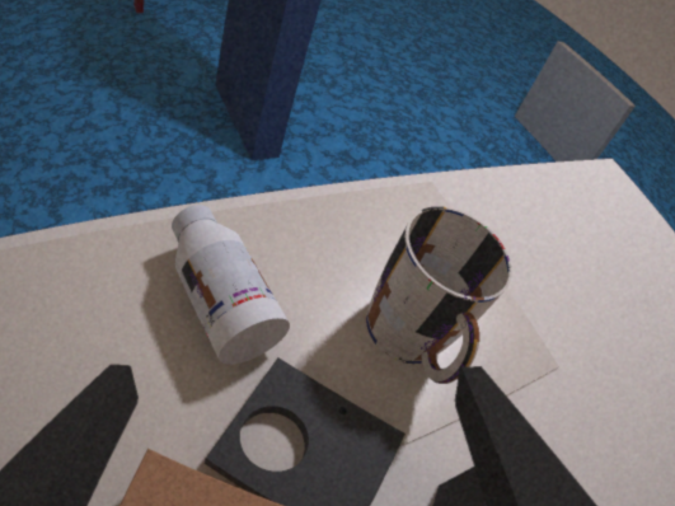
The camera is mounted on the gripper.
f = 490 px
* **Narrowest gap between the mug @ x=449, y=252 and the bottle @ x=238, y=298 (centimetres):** 6 centimetres
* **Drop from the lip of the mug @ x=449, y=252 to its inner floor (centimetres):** 9 centimetres
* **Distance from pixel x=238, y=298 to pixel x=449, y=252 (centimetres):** 15 centimetres
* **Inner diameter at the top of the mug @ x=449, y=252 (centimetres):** 7 centimetres
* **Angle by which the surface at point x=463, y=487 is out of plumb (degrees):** 0 deg
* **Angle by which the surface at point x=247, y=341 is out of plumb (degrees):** 0 deg
